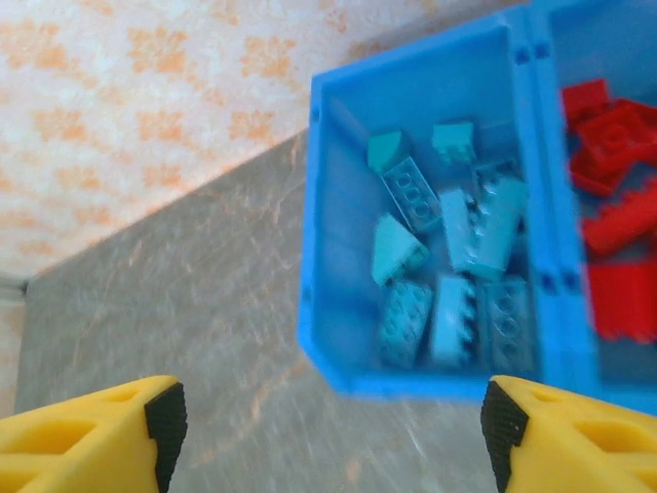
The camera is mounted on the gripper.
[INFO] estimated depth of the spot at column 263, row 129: 45.3 centimeters.
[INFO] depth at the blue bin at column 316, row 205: 27.9 centimeters.
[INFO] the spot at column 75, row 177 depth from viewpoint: 47.4 centimeters.
